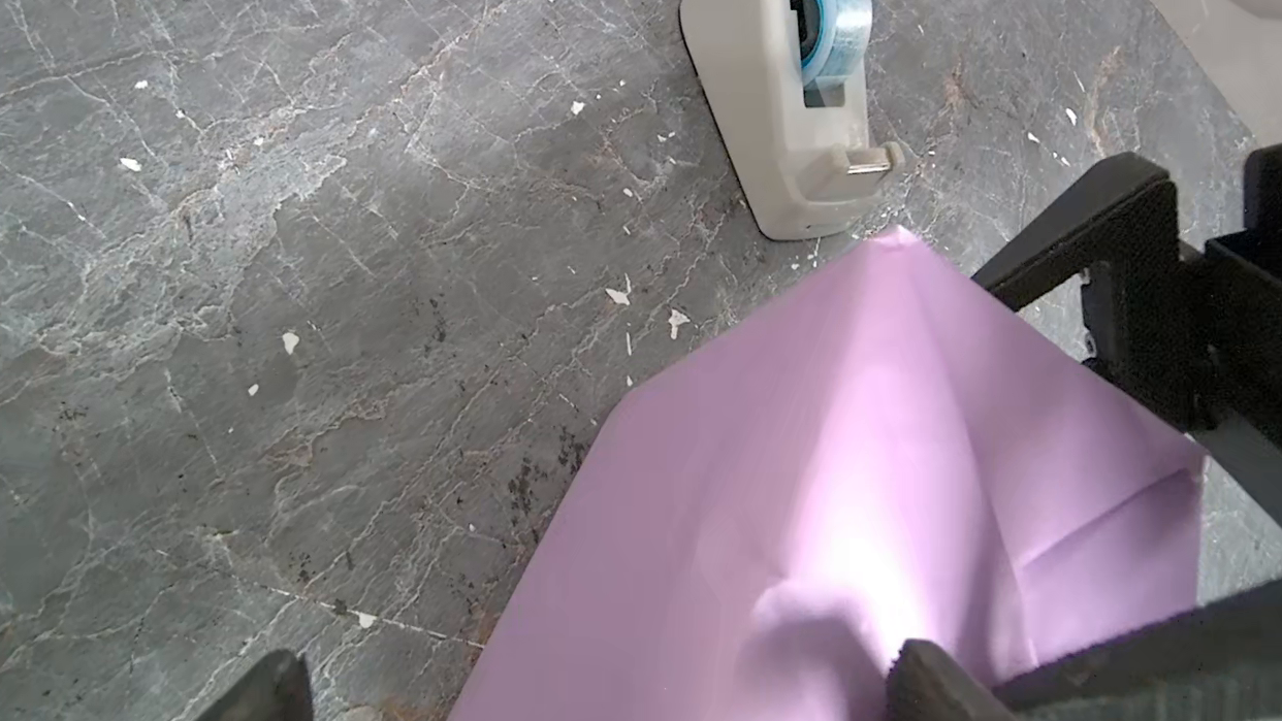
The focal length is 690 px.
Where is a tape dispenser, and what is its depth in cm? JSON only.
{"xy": [784, 77], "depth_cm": 27.3}
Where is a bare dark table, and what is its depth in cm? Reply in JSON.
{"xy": [39, 251], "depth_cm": 19.1}
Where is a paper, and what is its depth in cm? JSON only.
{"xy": [790, 485], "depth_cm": 10.5}
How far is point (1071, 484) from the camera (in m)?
0.124
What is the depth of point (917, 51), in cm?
37.6
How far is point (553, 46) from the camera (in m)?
0.283
